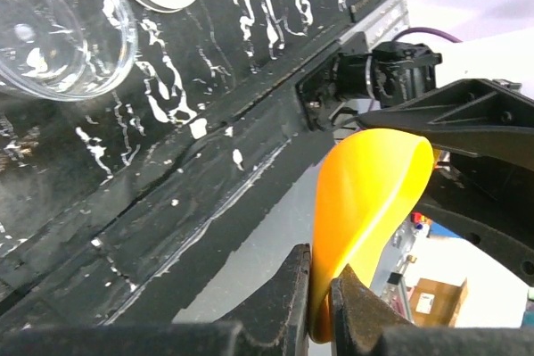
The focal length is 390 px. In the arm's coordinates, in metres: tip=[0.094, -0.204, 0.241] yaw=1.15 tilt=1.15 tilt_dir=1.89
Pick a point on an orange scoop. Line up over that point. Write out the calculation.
Orange scoop: at (364, 198)
Going straight down, the gripper lands at: (41, 194)
Offset right in the picture ≈ 0.001 m
Offset up in the picture ≈ 0.023 m
Picture right, in the arm's axes = (cos(yaw), sin(yaw)) = (cos(1.15), sin(1.15)) = (0.408, 0.913)
Picture up, in the arm's axes = (-sin(yaw), cos(yaw)) = (-0.913, 0.408)
Move = offset right · picture right + offset up · picture up = 0.001 · (0.408, 0.913) + 0.023 · (-0.913, 0.408) = (-0.021, 0.010) m
New position = tip + move = (0.094, -0.204) + (-0.021, 0.010) = (0.073, -0.194) m
Distance to move = √((-0.021)² + 0.010²) = 0.023 m
Lined up to begin with (within 0.02 m)? 0.023 ≥ 0.02, so no
